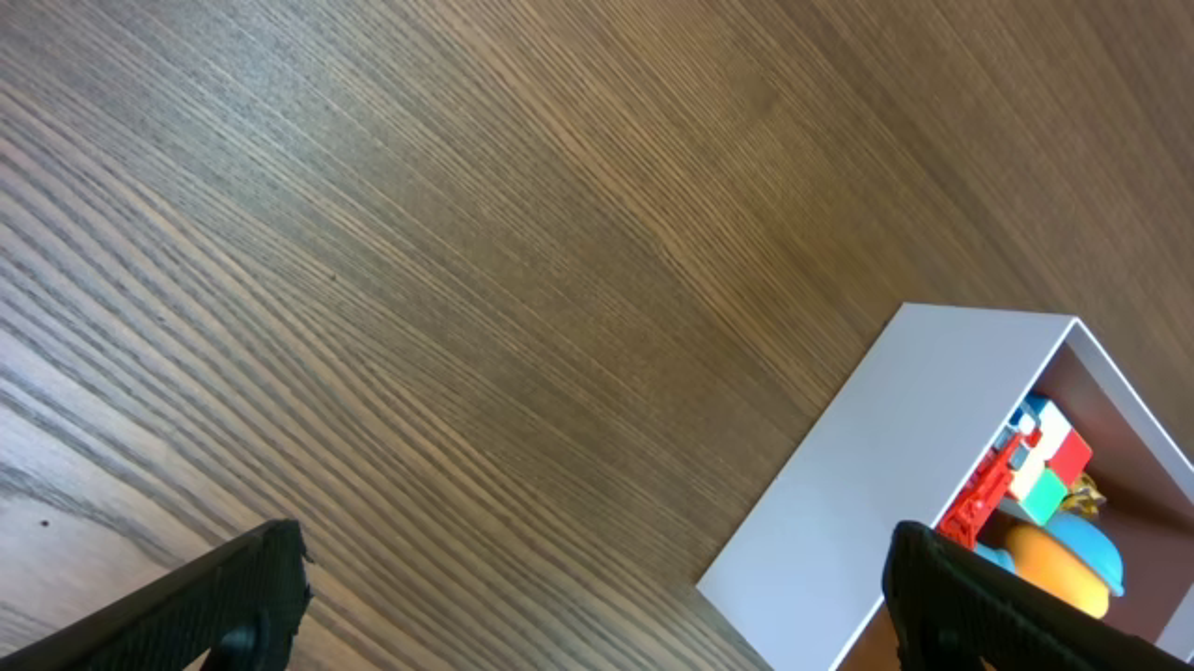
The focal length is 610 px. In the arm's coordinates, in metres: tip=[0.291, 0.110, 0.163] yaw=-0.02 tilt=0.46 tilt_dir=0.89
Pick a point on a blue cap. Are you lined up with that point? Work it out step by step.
Blue cap: pixel (1068, 528)
Spot straight below the gripper: (476, 375)
Error right in the picture ≈ 0.296 m
Error up in the picture ≈ -0.082 m
Picture right, in the arm's axes = (cos(yaw), sin(yaw)) = (cos(-0.02), sin(-0.02)) = (1.000, -0.020)
Picture up, in the arm's axes = (-sin(yaw), cos(yaw)) = (0.020, 1.000)
Move = error right · picture right + error up · picture up = 0.296 · (1.000, -0.020) + (-0.082) · (0.020, 1.000) = (0.294, -0.088) m
Goal = tip + move = (0.291, 0.110) + (0.294, -0.088) = (0.585, 0.022) m
Length of the move = √(0.294² + (-0.088)²) = 0.307 m
Lined up (within 0.02 m)? 0.307 ≥ 0.02, so no
